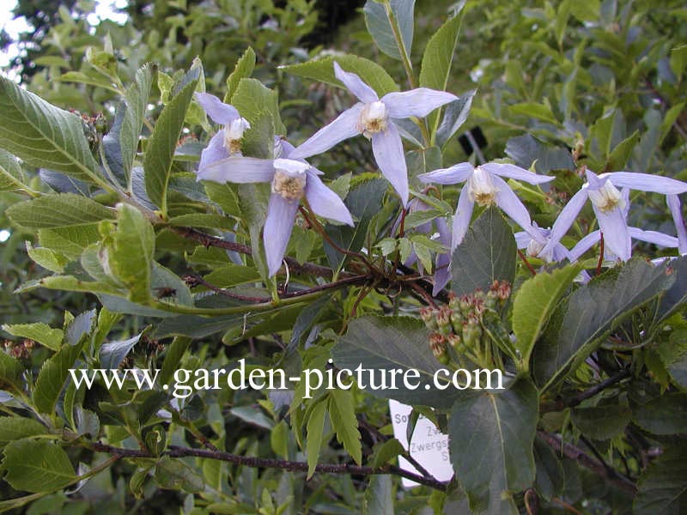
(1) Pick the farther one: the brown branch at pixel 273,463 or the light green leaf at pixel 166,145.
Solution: the brown branch
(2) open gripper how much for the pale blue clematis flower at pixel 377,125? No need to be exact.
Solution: 8 cm
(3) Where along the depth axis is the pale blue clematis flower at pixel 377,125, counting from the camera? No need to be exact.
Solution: 44 cm
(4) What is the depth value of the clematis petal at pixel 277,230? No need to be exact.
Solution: 42 cm
